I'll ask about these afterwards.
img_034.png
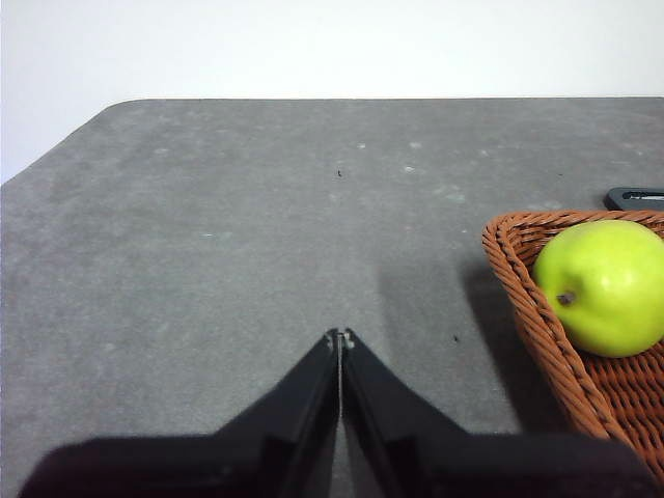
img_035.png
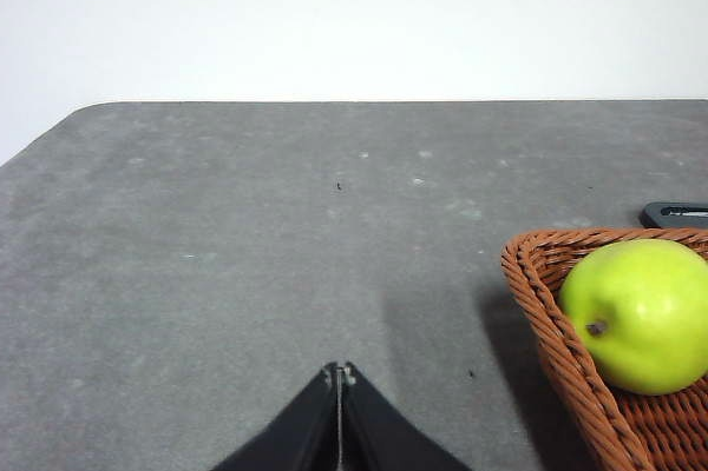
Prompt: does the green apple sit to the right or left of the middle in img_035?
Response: right

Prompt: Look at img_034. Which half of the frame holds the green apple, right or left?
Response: right

